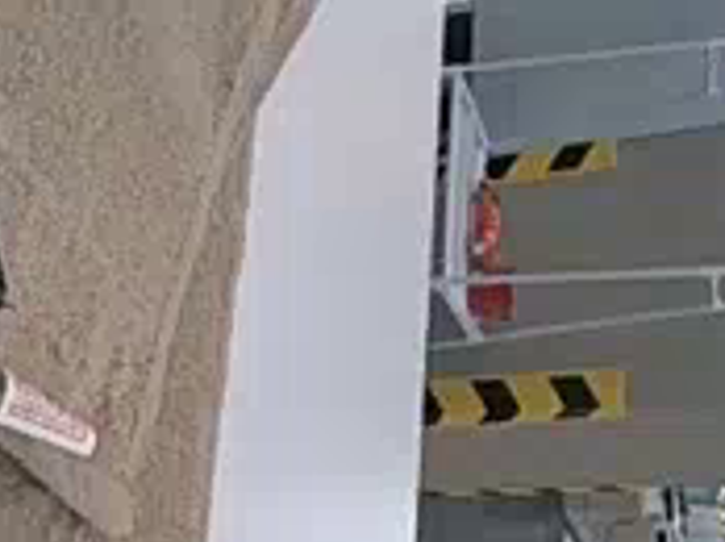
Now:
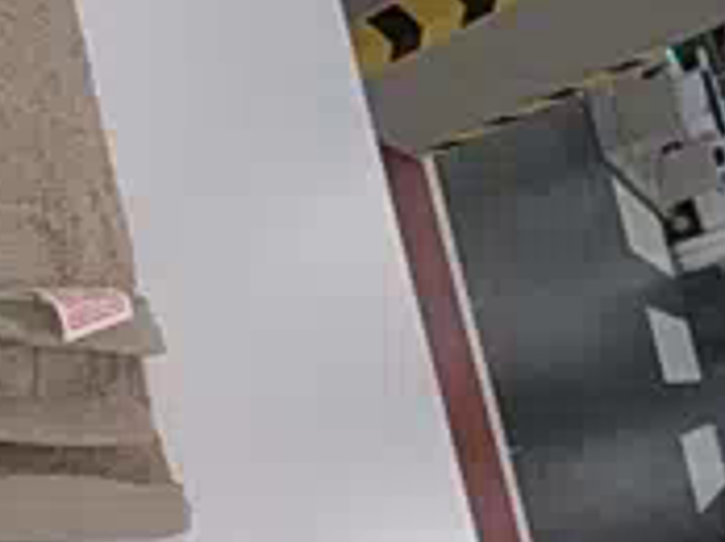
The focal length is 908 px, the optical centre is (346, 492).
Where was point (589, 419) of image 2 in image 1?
out of view
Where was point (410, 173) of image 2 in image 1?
hidden
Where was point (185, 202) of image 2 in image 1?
out of view
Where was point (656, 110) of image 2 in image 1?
[618, 484]
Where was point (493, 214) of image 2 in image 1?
out of view
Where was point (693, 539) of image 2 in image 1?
out of view
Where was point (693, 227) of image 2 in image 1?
out of view
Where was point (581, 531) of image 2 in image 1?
out of view
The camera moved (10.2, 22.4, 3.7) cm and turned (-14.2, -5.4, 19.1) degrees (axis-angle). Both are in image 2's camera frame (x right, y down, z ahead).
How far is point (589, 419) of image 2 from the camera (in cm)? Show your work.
Match in image 1: out of view, so can't triangulate
Depth ≈ 427.3 cm
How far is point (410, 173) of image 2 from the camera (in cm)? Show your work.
Match in image 1: hidden, so can't triangulate
Depth ≈ 291.9 cm
